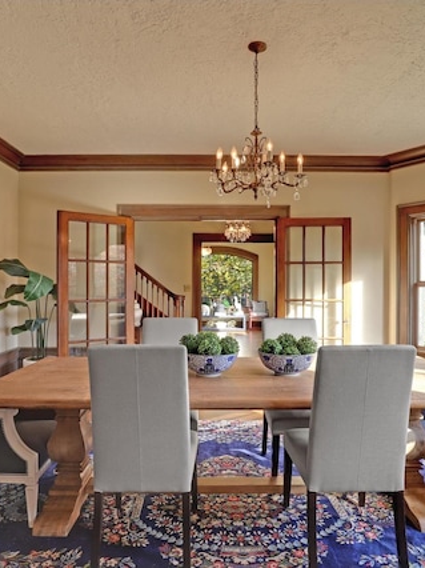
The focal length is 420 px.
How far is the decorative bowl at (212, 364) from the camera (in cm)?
238.3
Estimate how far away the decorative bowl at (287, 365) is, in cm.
240.4
